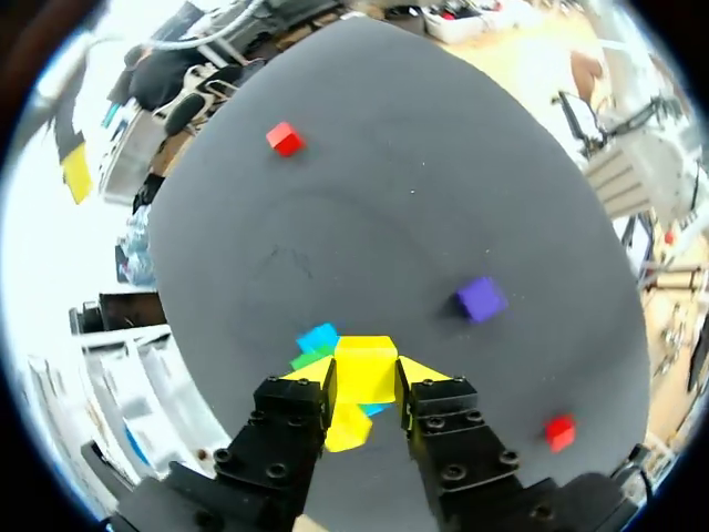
Query: How much farther than the small yellow cube seen at (366,359) is the spot at (187,180) from the camera? Report lengths in centimetres. A rough figure will do. Don't use digits.
Result: Twenty-three centimetres
Query: How much farther than the spot at (449,109) is the spot at (277,164) from the camera? Report lengths in centimetres. A rough figure will do. Don't use digits.
Result: Six centimetres
Query: Is the spot at (337,268) in excess of 31 centimetres from the lens?
Result: No
Query: What's the depth of the spot at (289,234) in this frame? Report lengths in centimetres. A rough figure will do. Don't use digits.
Result: Twenty-six centimetres
Query: What's the camera depth reading for the spot at (455,108)? Report lengths in centimetres. A rough figure will do. Don't use digits.
Result: Twenty-one centimetres
Query: what depth is the spot at (273,251) at
Report lengths in centimetres. A rough figure will do. Don't use digits.
Result: Twenty-seven centimetres
